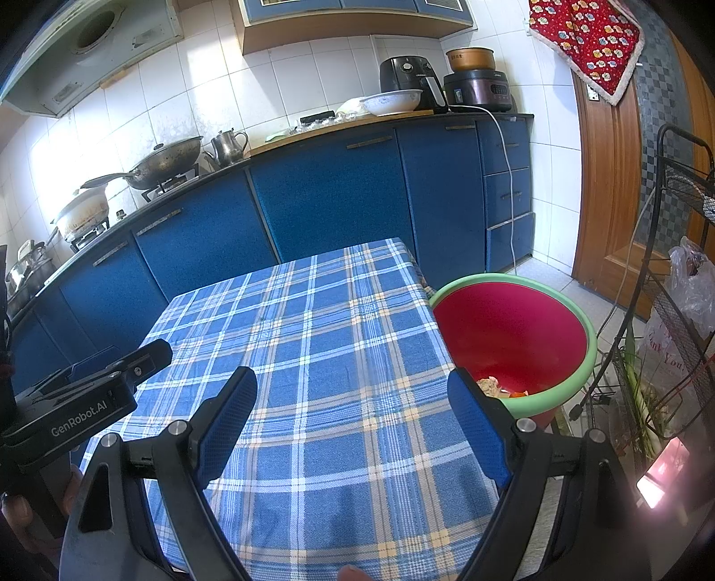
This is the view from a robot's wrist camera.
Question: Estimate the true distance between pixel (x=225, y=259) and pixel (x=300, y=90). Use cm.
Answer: 86.5

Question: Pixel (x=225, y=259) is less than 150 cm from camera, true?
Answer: yes

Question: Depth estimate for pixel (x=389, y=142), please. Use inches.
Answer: 29.6

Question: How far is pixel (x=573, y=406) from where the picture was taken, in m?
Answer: 0.605

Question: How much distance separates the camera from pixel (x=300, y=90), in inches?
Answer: 38.2

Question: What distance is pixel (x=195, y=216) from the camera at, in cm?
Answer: 63.7

